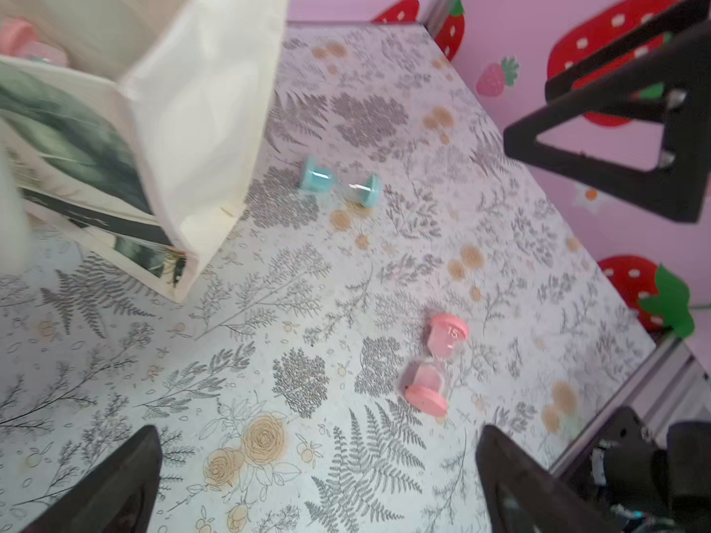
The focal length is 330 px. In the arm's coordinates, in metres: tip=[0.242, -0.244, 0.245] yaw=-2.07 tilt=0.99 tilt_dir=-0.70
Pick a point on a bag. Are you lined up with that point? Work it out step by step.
Bag: at (177, 28)
Spot straight below the gripper: (248, 437)
Gap right in the image ≈ -0.064 m
Gap up in the image ≈ 0.134 m
Image right, in the arm's axes = (cos(yaw), sin(yaw)) = (cos(-2.07), sin(-2.07)) = (-0.479, -0.878)
Image up, in the arm's axes = (-sin(yaw), cos(yaw)) = (0.878, -0.479)
Move = gap right × image right + gap up × image up = -0.064 × (-0.479, -0.878) + 0.134 × (0.878, -0.479) = (0.148, -0.008) m
Goal = tip + move = (0.242, -0.244) + (0.148, -0.008) = (0.390, -0.252) m
Distance to move = √(0.148² + (-0.008)²) = 0.148 m
Lined up (within 0.02 m)? 0.148 ≥ 0.02, so no
